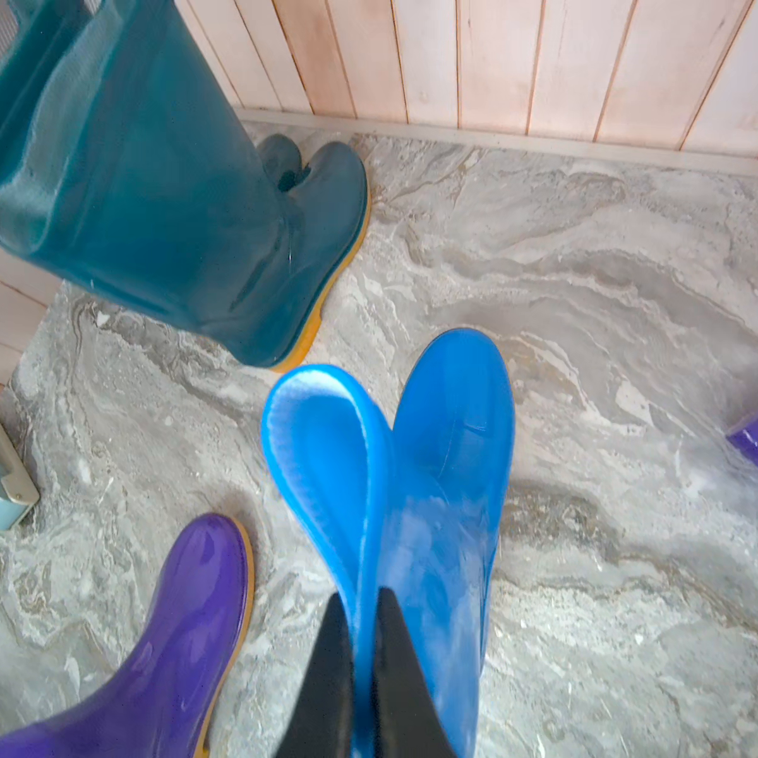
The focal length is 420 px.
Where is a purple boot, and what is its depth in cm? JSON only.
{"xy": [146, 714], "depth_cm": 29.7}
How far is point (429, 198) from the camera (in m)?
0.453
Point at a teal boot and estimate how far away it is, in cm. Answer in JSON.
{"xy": [95, 153], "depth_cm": 20.0}
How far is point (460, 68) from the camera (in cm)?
42.8
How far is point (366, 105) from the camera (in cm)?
51.1
